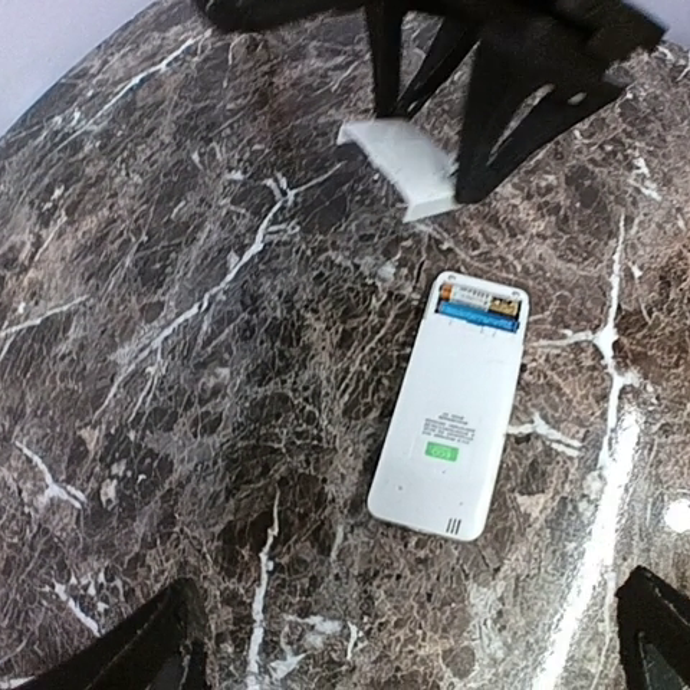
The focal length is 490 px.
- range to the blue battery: 257 millimeters.
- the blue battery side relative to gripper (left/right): Right.
